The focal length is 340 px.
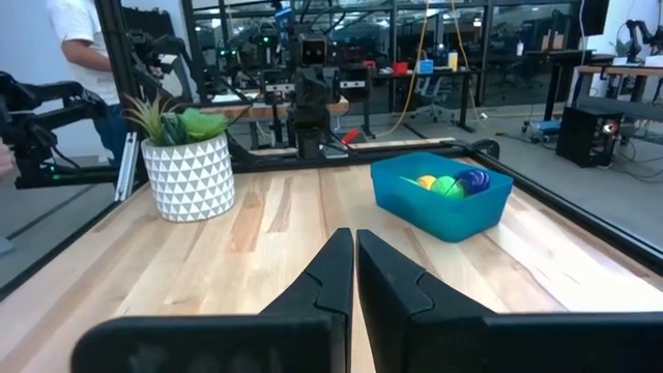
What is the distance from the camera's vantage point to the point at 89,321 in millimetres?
337

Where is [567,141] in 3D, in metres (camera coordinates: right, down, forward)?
(2.336, -0.434, 3.303)

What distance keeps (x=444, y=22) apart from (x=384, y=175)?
4.539 meters

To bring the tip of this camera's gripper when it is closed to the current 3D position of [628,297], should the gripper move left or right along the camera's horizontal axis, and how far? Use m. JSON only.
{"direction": "right", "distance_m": 0.285}

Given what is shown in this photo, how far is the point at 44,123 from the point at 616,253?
1.038m

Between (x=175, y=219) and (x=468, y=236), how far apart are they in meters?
0.438

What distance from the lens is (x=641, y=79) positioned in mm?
3278

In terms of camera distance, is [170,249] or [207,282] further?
[170,249]

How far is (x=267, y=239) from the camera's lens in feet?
1.564

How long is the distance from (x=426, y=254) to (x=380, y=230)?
81mm

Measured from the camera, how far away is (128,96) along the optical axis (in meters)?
0.661

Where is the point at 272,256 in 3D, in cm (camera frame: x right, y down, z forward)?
(-7.3, 9.1, 43.6)

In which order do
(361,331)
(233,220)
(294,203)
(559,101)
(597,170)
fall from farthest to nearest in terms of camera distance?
(559,101) → (597,170) → (294,203) → (233,220) → (361,331)

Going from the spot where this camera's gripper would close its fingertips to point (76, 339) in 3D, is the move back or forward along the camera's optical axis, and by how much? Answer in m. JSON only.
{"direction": "forward", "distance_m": 0.208}

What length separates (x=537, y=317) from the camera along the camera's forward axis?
0.037m

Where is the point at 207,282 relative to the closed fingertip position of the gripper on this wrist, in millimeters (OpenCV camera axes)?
(-152, 93, 281)

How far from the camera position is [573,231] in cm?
45.4

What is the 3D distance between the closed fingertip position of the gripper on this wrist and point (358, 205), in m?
0.459

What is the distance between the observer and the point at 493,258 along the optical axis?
0.407 meters

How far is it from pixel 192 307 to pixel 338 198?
1.022ft

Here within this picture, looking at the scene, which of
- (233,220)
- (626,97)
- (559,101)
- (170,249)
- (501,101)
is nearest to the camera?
(170,249)

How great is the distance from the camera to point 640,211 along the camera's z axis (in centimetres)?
226.1

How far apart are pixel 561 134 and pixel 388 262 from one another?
4.051 m

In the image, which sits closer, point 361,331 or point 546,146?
point 361,331

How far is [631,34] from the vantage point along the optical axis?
3.234m

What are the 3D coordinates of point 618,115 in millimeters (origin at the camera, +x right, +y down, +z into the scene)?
(2531, -612, 2934)

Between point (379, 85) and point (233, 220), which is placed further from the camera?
point (379, 85)
